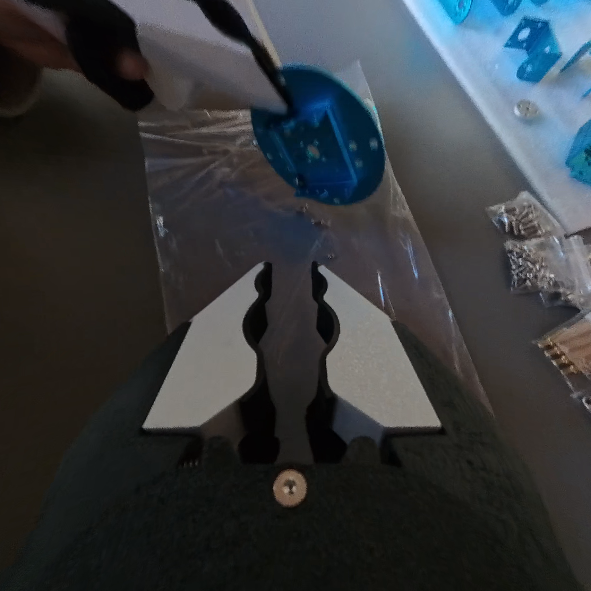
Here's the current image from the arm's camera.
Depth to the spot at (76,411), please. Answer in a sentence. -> From the lens, the spot at (76,411) is about 0.151m away.
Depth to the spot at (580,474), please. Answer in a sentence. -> From the lens, the spot at (580,474) is about 0.158m away.
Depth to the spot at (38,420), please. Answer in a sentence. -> From the lens, the spot at (38,420) is about 0.148m away.
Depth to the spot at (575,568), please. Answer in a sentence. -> From the lens, the spot at (575,568) is about 0.144m away.
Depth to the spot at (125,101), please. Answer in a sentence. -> From the lens, the spot at (125,101) is about 0.147m away.
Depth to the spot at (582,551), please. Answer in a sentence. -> From the lens, the spot at (582,551) is about 0.147m away.
